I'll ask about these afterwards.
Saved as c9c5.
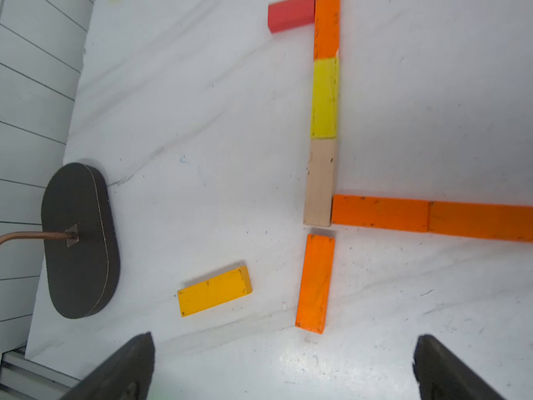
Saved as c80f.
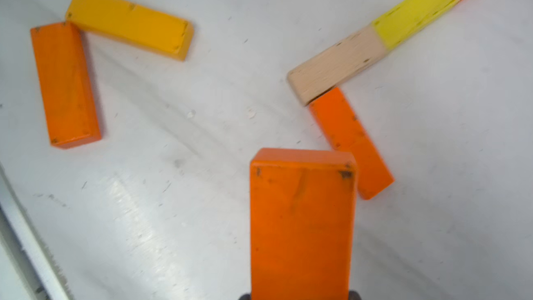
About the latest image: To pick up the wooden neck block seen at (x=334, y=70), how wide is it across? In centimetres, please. 3.0 centimetres
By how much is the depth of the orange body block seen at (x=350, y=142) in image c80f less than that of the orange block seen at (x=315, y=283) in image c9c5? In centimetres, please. 4.0 centimetres
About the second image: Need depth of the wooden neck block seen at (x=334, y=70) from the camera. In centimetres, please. 23.5 centimetres
